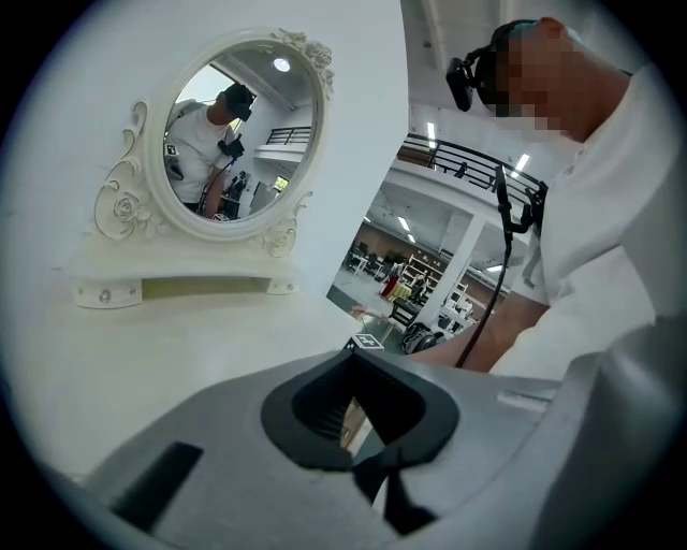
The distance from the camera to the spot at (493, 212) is 212.2 cm.
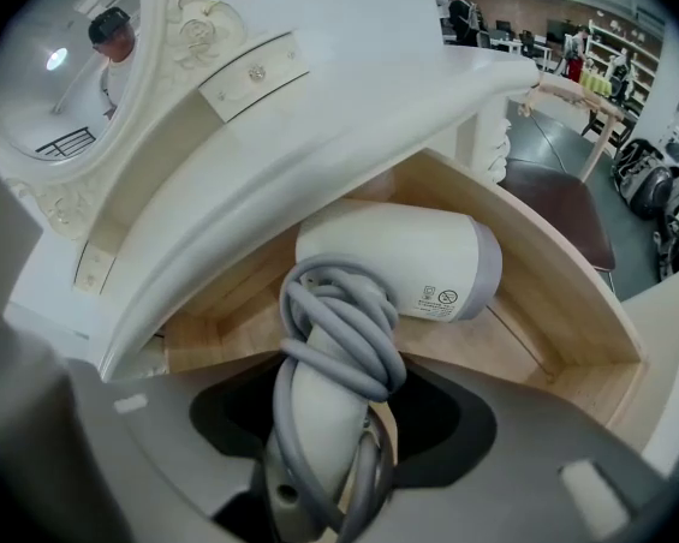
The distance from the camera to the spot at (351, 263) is 8.7 cm.
